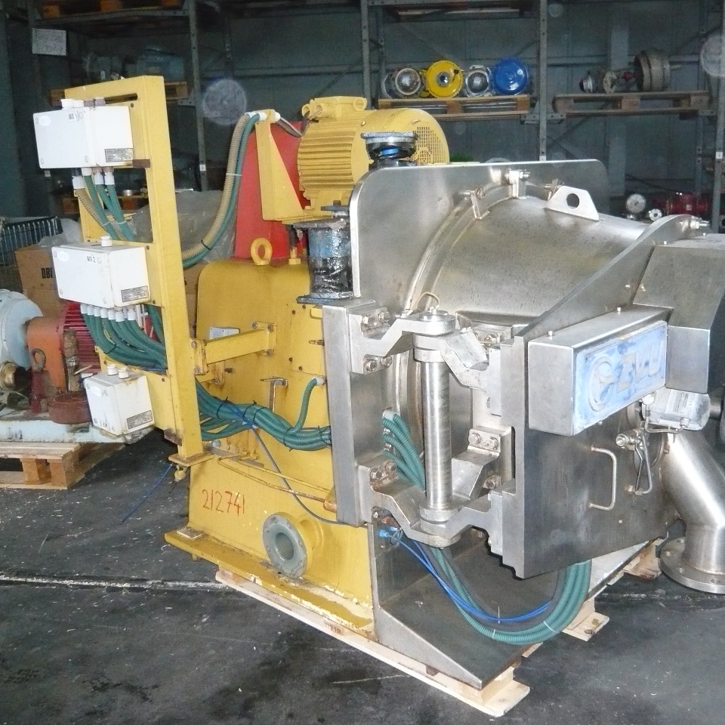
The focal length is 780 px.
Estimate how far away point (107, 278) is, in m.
2.117
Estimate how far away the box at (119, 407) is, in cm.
224.4
